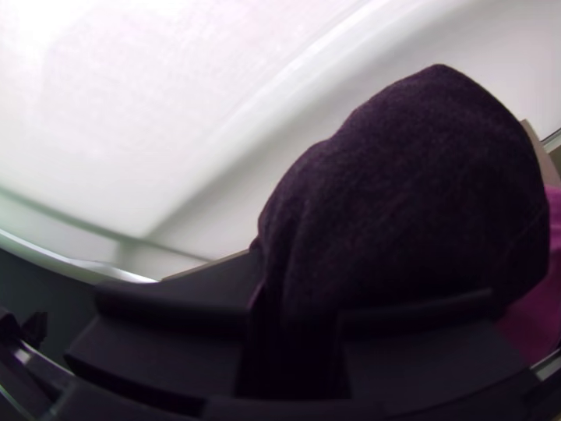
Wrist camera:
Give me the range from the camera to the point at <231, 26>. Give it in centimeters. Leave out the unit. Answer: 23.6
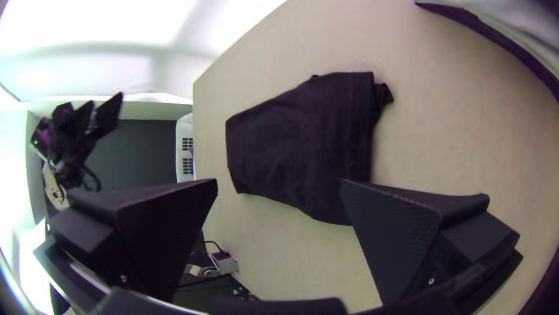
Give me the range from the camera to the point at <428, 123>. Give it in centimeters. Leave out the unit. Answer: 18.2
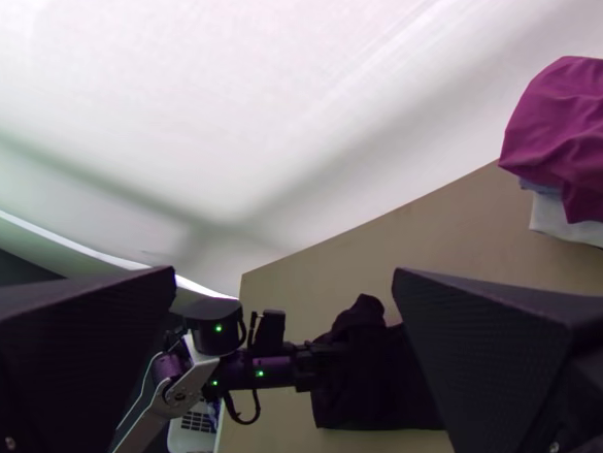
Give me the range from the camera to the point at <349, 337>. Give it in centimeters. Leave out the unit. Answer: 47.6
